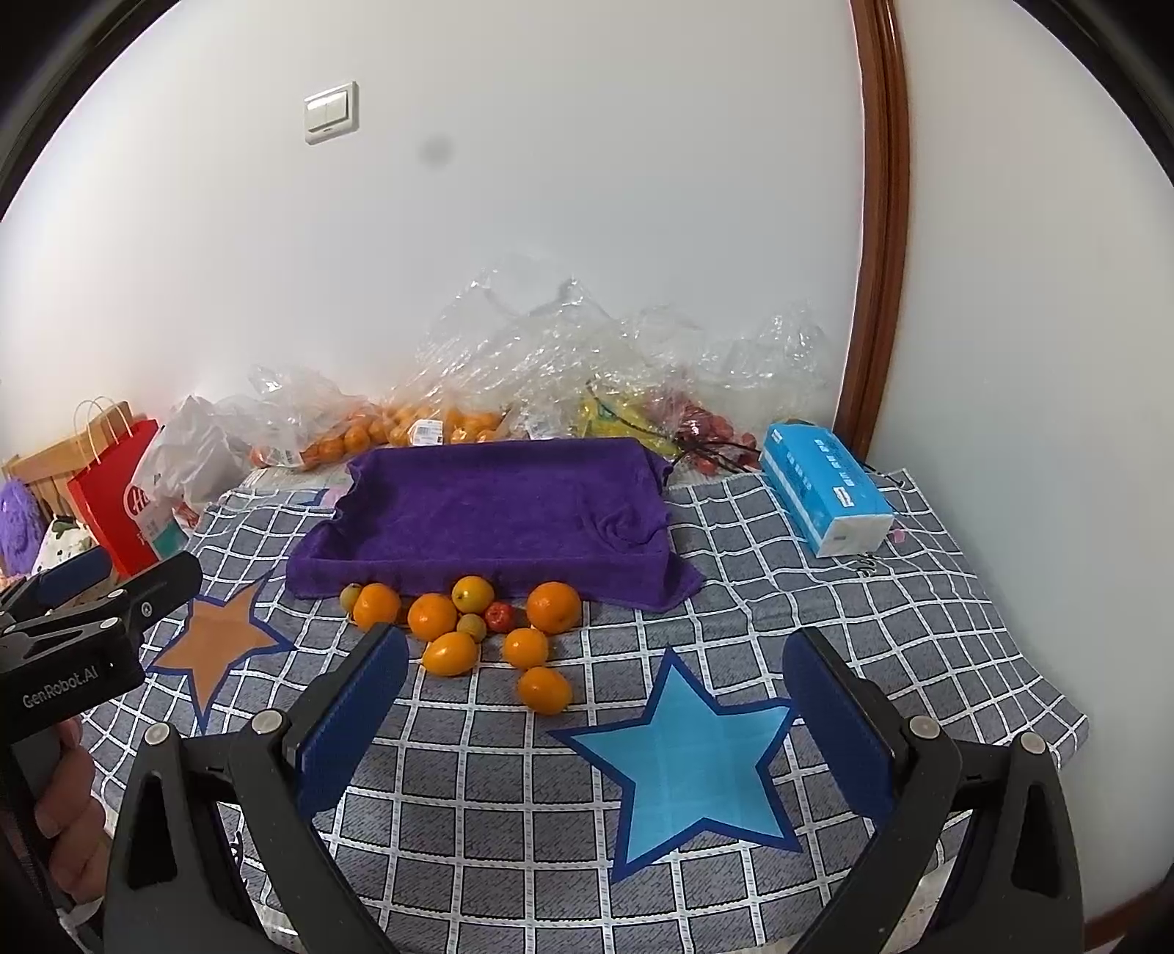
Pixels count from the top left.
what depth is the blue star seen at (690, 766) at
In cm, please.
It's roughly 24.8 centimetres from the lens.
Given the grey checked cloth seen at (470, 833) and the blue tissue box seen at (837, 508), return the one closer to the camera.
Pretty sure it's the grey checked cloth.
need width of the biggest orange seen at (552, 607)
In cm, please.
It measures about 4.2 centimetres.
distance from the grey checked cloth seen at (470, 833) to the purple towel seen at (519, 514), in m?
0.314 metres
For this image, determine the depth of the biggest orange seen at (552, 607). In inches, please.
Around 13.0 inches.
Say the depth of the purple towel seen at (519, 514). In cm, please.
46.4 centimetres or so.
